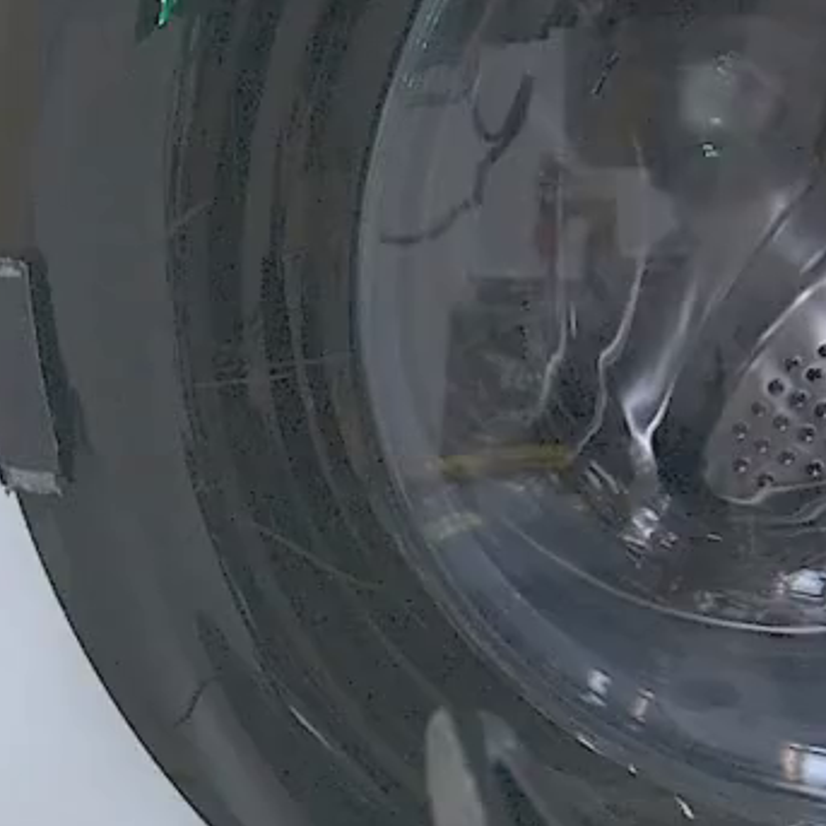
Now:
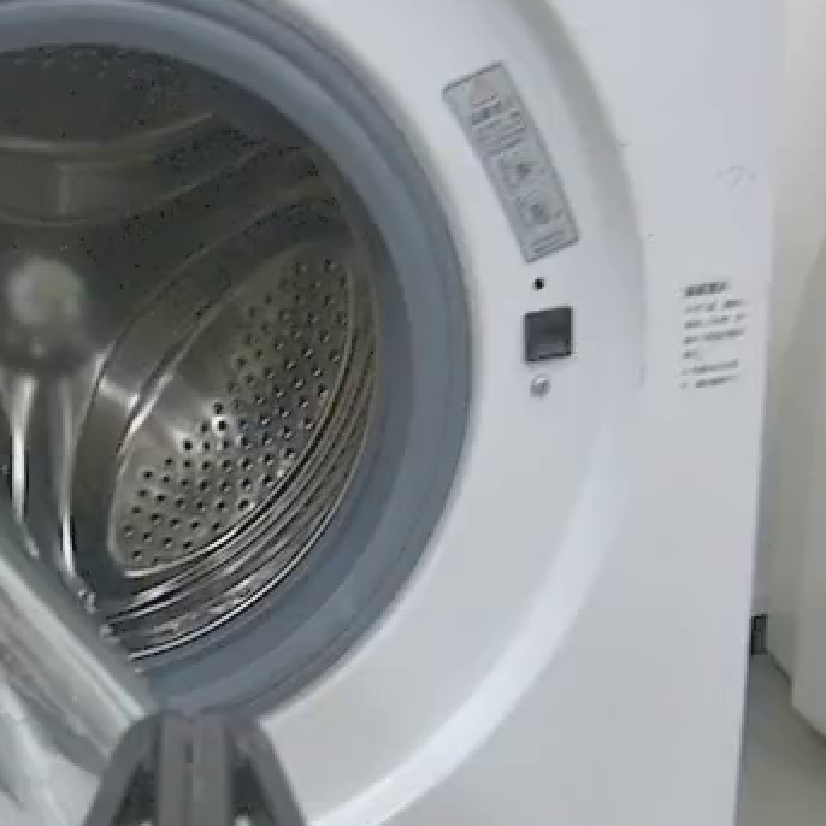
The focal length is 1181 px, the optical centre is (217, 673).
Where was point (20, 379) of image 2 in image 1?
[660, 198]
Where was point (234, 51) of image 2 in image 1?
out of view
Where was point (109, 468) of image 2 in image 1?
[746, 347]
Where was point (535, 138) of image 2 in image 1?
out of view
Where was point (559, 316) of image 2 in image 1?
out of view
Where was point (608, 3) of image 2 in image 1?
out of view
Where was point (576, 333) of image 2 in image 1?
out of view
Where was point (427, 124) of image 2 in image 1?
out of view
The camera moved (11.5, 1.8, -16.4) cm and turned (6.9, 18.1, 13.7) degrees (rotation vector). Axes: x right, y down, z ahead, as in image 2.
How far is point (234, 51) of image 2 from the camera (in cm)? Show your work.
Same point in image 1: out of view, so can't triangulate
Estimated depth ≈ 44.7 cm
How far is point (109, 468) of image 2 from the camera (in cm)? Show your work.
Same point in image 1: (746, 347)
Lens distortion: small
With the camera's turn undone = (746, 347) rotated by (-6.9, -18.1, -13.7) degrees = (271, 452)
Parallax in x = 271 - 109 = 162 px
Pixels from centre = 271 - 217 = 54 px
Depth = (focal length · move right - pixels from centre · move ahead) / parallax = (1181 · 11.5 - 54 · (-16.4)) / 162 = (13581.5 - (-885.6)) / 162 = 14467.1 / 162 = 89.3 cm
